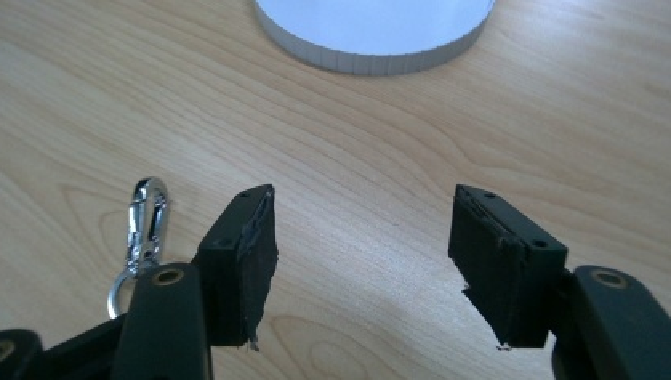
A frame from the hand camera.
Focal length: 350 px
Estimate the distance between the camera and the spot at (468, 37). Round it.
Answer:
22 cm.
Find the real distance, not the image one, between the spot at (199, 103) and the spot at (289, 45). Round it.
Answer:
7 cm.
Is the spot at (546, 18) or the spot at (508, 255) the nearer one?
Answer:
The spot at (508, 255).
the spot at (199, 103) vs the spot at (64, 289), which is further away
Answer:
The spot at (199, 103).
the depth at the spot at (639, 181)? Round it.
Answer:
18 cm.
I'm checking: the spot at (289, 45) further than 40 cm from the camera?
Answer:
Nope.
How long would a straight line from the spot at (508, 255) to the spot at (468, 37) be? Round it.
Answer:
19 cm.
How far would I have to move to get from the spot at (639, 181) to the spot at (546, 18) in a straight line? Round it.
Answer:
13 cm.
